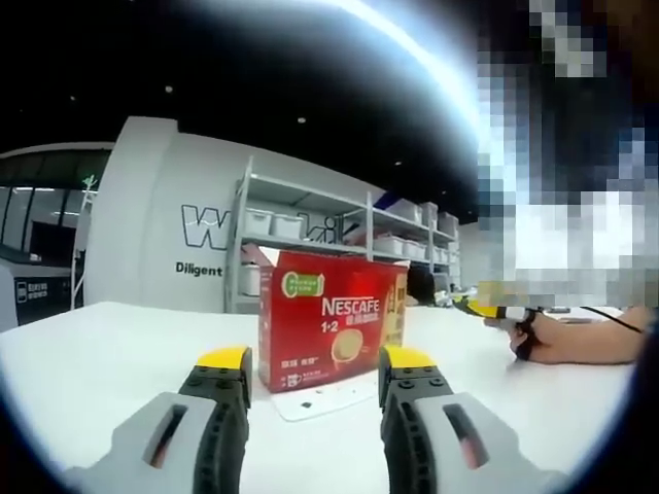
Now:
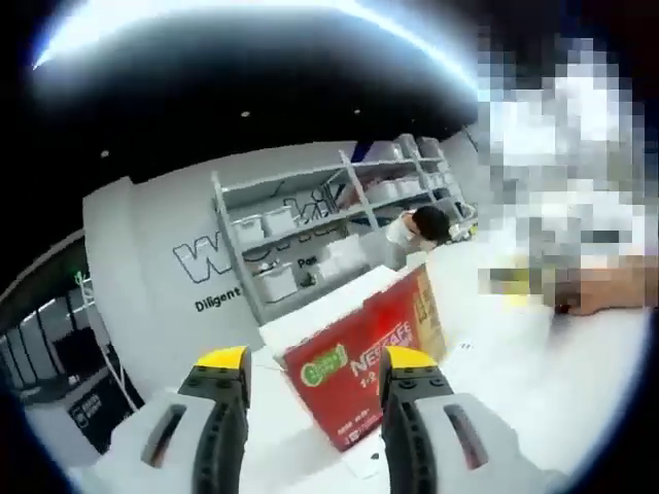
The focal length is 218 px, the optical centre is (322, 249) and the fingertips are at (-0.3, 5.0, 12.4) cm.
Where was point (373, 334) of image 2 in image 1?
[348, 289]
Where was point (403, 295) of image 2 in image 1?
[382, 277]
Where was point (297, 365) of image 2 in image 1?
[282, 271]
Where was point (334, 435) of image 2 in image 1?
[276, 366]
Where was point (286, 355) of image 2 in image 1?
[277, 257]
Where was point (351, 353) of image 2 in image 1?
[327, 290]
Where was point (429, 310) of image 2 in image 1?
[399, 309]
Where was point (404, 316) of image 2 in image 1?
[377, 295]
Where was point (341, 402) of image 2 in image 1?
[298, 334]
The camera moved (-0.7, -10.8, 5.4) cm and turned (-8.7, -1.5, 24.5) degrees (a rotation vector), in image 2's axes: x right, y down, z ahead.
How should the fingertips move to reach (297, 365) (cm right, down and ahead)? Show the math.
Same point in image 1: (282, 271)
Lens distortion: too large to triangulate
Estimated depth ≈ 18.3 cm
Right of the camera ≈ -2.4 cm
Down from the camera ≈ 11.0 cm
Offset = (right, down, depth) − fingertips = (-2.4, 11.0, 18.3) − (-0.3, 5.0, 12.4) = (-2.1, 6.0, 5.9) cm
Between the fingers? no
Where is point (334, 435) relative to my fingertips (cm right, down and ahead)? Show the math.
Same point in image 1: (276, 366)
Lens distortion: too large to triangulate
Estimated depth ≈ 18.1 cm
Right of the camera ≈ 1.4 cm
Down from the camera ≈ 21.4 cm
Offset = (right, down, depth) − fingertips = (1.4, 21.4, 18.1) − (-0.3, 5.0, 12.4) = (1.7, 16.4, 5.7) cm
Between the fingers? no
